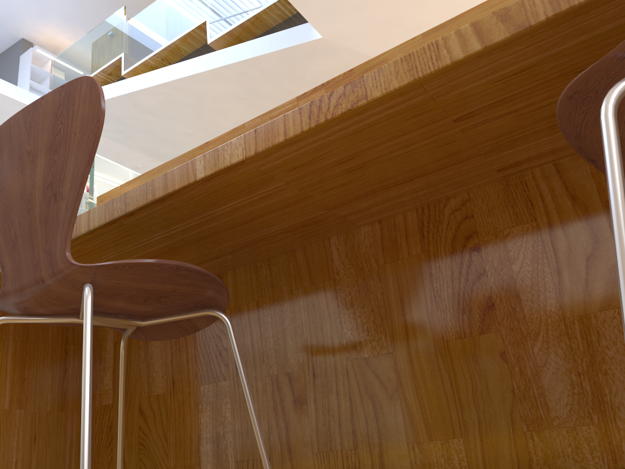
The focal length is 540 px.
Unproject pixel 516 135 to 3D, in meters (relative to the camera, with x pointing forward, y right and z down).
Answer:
(0.95, 0.36, -0.17)

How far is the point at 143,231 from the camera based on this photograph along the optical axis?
1.16 m

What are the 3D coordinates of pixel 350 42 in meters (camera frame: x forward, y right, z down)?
(5.17, 0.36, -1.83)

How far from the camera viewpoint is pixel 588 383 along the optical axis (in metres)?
0.95

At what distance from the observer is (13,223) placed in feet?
2.96

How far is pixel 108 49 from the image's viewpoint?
721cm

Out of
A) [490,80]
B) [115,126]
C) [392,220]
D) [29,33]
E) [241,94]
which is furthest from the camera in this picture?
[29,33]

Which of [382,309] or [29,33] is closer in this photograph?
[382,309]

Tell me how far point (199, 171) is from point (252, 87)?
5.51 meters

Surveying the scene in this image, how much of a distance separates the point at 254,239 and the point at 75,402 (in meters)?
0.83

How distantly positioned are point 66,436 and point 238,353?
91 centimetres

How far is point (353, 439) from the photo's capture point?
1.17 meters

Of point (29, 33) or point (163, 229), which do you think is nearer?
point (163, 229)

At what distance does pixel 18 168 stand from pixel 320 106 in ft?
1.69

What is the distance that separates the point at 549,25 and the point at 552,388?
24.9 inches

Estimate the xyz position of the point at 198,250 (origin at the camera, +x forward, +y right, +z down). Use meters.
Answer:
(1.30, -0.28, 0.04)

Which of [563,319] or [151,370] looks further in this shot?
[151,370]

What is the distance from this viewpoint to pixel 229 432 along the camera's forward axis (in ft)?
4.48

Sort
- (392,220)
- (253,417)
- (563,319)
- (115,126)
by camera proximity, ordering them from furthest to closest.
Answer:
1. (115,126)
2. (392,220)
3. (563,319)
4. (253,417)

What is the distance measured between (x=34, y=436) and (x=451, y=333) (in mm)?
1177

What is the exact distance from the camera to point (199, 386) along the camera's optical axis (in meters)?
1.46

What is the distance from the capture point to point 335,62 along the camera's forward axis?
5532mm

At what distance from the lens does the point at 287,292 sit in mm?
1364
